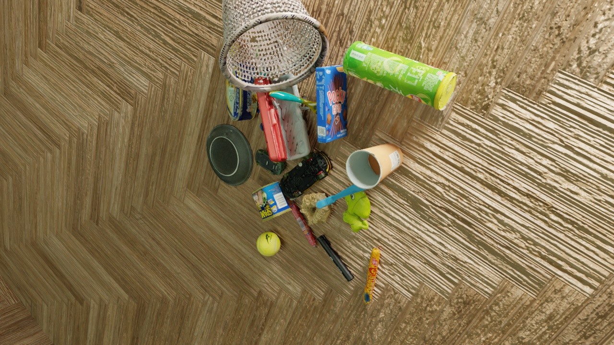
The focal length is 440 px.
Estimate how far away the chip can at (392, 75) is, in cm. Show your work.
Opposite edges: (343, 56), (452, 93)
True span across the view ≈ 22.3 cm
Span in the image = √((452 − 343)² + (93 − 56)²) = 115 px
Depth = focal length × true span / span in the image = 440 × 22.3 / 115 = 85.3 cm
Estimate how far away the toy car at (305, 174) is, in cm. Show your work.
Opposite edges: (282, 192), (329, 157)
True span across the view ≈ 14.2 cm
Span in the image = √((329 − 282)² + (192 − 157)²) = 59 px
Depth = focal length × true span / span in the image = 440 × 14.2 / 59 = 105.9 cm
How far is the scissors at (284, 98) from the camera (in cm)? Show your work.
Opposite edges: (260, 125), (309, 101)
True span across the view ≈ 13.5 cm
Span in the image = √((309 − 260)² + (125 − 101)²) = 55 px
Depth = focal length × true span / span in the image = 440 × 13.5 / 55 = 108.0 cm
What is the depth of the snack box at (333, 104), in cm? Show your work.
Opposite edges: (330, 66), (332, 141)
True span across the view ≈ 16.2 cm
Span in the image = √((332 − 330)² + (141 − 66)²) = 75 px
Depth = focal length × true span / span in the image = 440 × 16.2 / 75 = 95.0 cm
